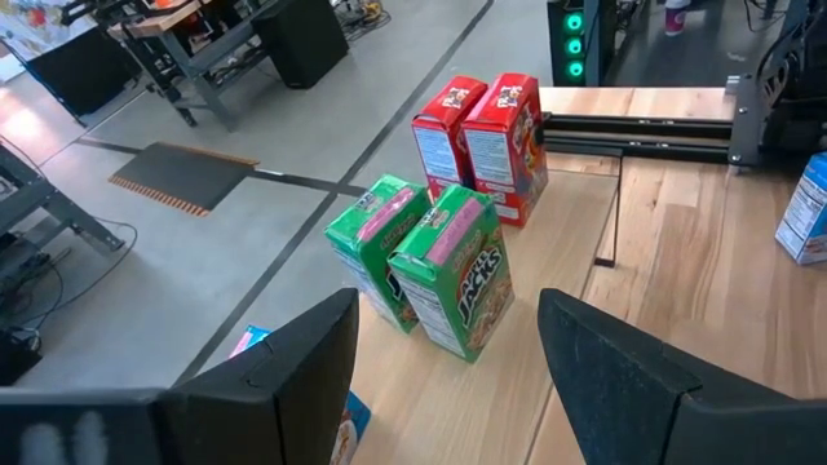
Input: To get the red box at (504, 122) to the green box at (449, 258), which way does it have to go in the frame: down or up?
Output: Down
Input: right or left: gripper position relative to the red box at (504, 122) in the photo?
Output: Left
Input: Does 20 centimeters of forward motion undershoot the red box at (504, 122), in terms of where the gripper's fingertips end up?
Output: Yep
